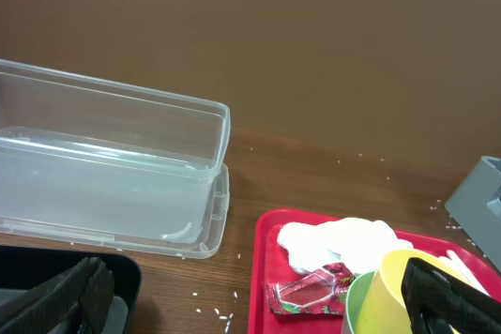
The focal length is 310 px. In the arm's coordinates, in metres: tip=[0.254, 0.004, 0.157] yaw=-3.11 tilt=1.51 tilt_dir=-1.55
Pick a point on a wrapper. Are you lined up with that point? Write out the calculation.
Wrapper: pixel (309, 289)
Spot straight below the gripper: below the picture
Gap right in the picture ≈ 0.086 m
Gap up in the picture ≈ 0.127 m
Picture right, in the arm's axes = (cos(yaw), sin(yaw)) = (cos(-3.11), sin(-3.11)) = (-1.000, -0.032)
Picture up, in the arm's axes = (-sin(yaw), cos(yaw)) = (0.032, -1.000)
Move = gap right × picture right + gap up × picture up = 0.086 × (-1.000, -0.032) + 0.127 × (0.032, -1.000) = (-0.082, -0.130) m
Goal = tip + move = (0.254, 0.004) + (-0.082, -0.130) = (0.172, -0.126) m
Length of the move = √((-0.082)² + (-0.130)²) = 0.154 m
Lined up (within 0.02 m)? 0.154 ≥ 0.02, so no
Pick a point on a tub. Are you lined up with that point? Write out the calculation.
Tub: pixel (89, 156)
Spot straight below the gripper: below the picture
Gap right in the picture ≈ -0.123 m
Gap up in the picture ≈ 0.152 m
Picture right, in the arm's axes = (cos(yaw), sin(yaw)) = (cos(-3.11), sin(-3.11)) = (-1.000, -0.032)
Picture up, in the arm's axes = (-sin(yaw), cos(yaw)) = (0.032, -1.000)
Move = gap right × picture right + gap up × picture up = -0.123 × (-1.000, -0.032) + 0.152 × (0.032, -1.000) = (0.128, -0.148) m
Goal = tip + move = (0.254, 0.004) + (0.128, -0.148) = (0.382, -0.144) m
Length of the move = √(0.128² + (-0.148)²) = 0.196 m
Lined up (within 0.02 m)? 0.196 ≥ 0.02, so no
